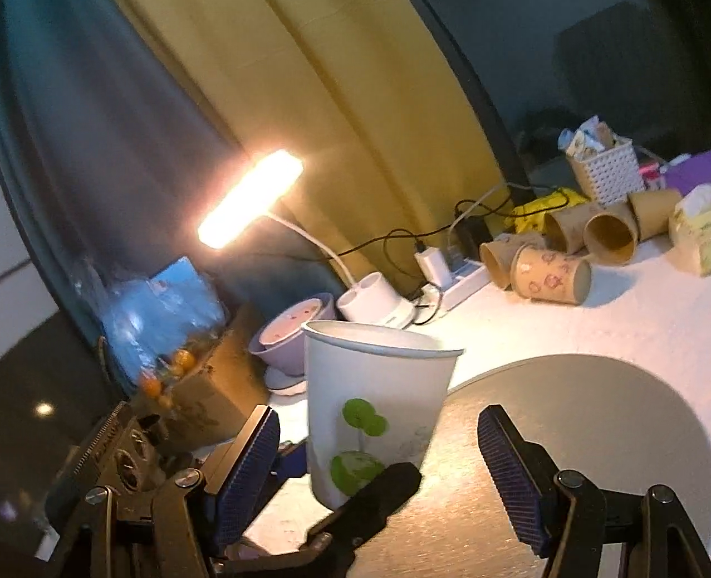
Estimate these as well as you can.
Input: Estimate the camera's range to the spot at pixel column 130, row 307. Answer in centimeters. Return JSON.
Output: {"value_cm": 50.9}
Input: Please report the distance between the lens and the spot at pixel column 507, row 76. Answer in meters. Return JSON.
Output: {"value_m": 0.518}
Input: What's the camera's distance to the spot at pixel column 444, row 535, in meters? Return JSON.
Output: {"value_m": 0.207}
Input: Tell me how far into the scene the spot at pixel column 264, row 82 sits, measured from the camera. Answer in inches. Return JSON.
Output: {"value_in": 17.6}
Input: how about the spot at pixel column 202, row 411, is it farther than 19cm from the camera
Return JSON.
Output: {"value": true}
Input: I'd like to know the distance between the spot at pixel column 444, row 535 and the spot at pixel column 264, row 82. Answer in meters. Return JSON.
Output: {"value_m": 0.599}
